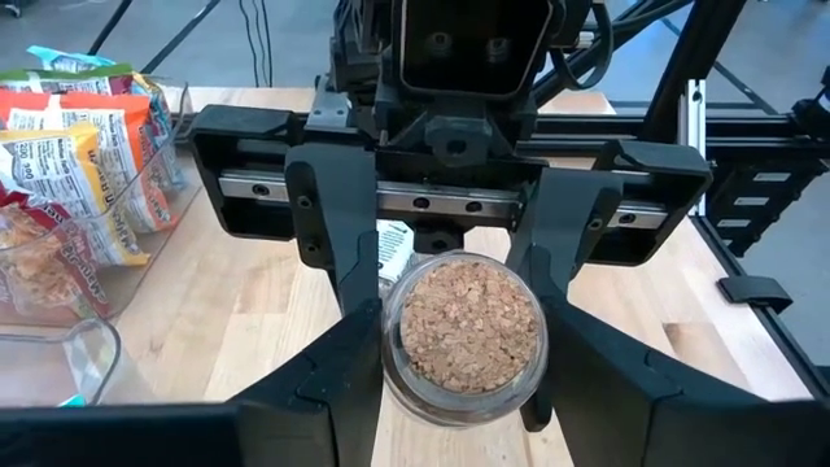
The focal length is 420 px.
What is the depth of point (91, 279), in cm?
34.1
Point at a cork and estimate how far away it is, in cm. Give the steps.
Position in the image: (468, 317)
Endpoints: (401, 326), (538, 326)
Size in pixels = 538 − 401 = 137 px
True size ≈ 2.9 cm
Depth = focal length × true size ÷ size in pixels = 420 × 2.9 ÷ 137 = 8.9 cm
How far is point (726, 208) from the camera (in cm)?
58.6
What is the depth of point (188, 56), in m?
2.69
